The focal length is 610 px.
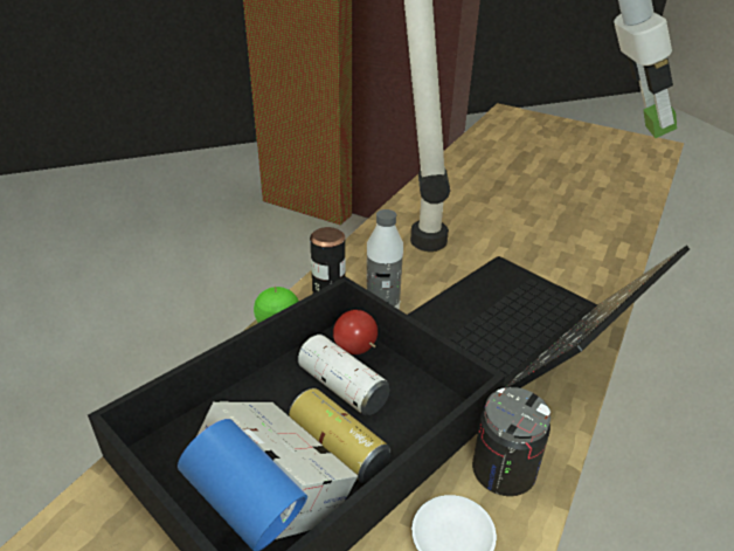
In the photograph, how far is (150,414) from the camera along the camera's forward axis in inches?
30.31

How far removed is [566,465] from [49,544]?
1.951ft

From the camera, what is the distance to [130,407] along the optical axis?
743 millimetres

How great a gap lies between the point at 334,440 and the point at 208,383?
0.668 feet

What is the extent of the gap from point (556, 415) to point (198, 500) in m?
0.468

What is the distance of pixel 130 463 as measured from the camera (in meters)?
0.660

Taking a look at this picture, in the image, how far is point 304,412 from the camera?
29.68 inches

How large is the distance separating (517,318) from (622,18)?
1.642ft

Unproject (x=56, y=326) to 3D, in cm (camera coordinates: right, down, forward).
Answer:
(-100.2, 16.9, 204.4)

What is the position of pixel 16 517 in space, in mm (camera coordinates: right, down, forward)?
(-822, 571, 1480)

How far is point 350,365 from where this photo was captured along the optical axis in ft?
2.665

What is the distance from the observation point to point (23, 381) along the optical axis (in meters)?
1.841

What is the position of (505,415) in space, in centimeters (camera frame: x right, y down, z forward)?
(15.4, 15.6, 67.0)

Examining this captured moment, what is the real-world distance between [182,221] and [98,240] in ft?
1.069

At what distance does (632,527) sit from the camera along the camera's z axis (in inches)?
57.32

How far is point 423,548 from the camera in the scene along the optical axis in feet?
2.127

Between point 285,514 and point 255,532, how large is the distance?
0.060 m

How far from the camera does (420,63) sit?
3.140 ft
